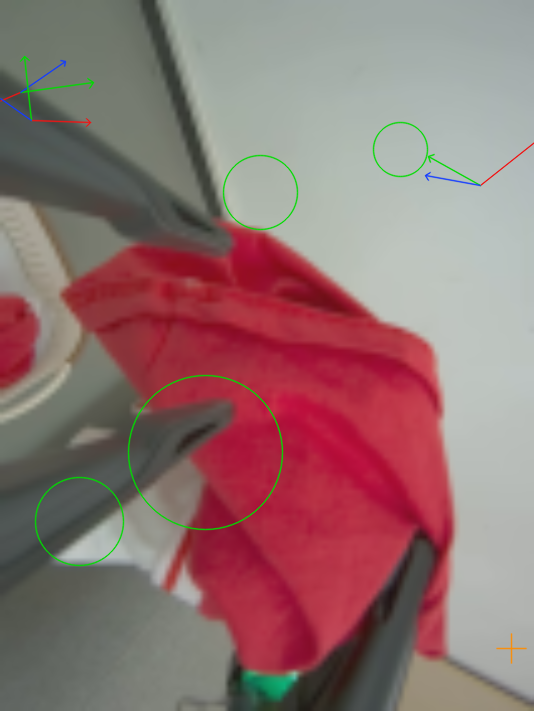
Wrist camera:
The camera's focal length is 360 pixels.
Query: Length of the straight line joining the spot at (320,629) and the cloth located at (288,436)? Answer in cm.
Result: 5.6 centimetres
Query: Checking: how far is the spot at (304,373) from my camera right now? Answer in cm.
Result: 13.3 centimetres
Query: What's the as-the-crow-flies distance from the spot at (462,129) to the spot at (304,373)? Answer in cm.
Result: 52.1 centimetres
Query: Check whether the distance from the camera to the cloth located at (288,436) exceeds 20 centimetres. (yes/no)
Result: No
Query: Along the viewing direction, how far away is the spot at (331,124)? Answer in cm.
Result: 54.6 centimetres
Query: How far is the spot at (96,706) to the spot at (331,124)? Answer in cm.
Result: 78.4 centimetres
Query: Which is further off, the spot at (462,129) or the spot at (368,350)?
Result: The spot at (462,129)
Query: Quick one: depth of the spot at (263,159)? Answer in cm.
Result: 64.5 centimetres
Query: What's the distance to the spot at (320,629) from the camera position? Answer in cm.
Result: 11.2 centimetres
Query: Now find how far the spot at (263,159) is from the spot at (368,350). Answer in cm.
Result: 63.4 centimetres
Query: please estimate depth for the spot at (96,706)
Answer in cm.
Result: 35.9 centimetres
